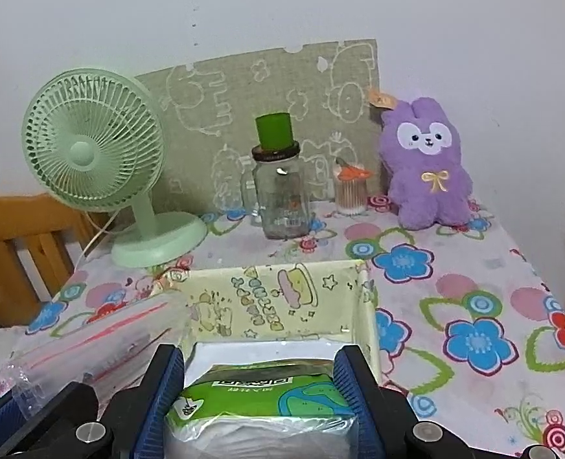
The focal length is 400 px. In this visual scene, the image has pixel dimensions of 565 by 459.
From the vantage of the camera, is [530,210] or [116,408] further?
[530,210]

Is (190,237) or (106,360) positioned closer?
(106,360)

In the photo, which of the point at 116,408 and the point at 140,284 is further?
the point at 140,284

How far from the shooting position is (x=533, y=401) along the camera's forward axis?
0.924ft

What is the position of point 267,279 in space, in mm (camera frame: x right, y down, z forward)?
(-14, 46, 366)

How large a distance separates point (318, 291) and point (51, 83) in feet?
1.393

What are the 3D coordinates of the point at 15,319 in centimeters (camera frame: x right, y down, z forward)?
(-72.3, 23.6, 89.1)

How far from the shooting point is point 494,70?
604mm

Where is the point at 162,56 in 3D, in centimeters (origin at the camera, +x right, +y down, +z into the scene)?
(-20.4, -30.5, 63.1)

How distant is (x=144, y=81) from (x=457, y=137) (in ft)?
1.774

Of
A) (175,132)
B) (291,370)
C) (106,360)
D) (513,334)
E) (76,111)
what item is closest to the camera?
(291,370)

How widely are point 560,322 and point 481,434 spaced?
18.5 cm

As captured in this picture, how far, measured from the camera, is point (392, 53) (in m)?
0.612

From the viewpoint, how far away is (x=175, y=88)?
2.158ft

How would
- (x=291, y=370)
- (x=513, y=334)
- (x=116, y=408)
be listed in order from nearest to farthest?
1. (x=116, y=408)
2. (x=291, y=370)
3. (x=513, y=334)

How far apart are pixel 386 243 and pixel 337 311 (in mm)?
221

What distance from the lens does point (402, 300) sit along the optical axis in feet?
1.459

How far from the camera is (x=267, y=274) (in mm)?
364

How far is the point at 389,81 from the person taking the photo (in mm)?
634

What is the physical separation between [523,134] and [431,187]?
284 mm

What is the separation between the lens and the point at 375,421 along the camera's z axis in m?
0.079

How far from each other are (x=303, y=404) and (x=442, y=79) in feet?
2.199

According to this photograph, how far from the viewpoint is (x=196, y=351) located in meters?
0.399
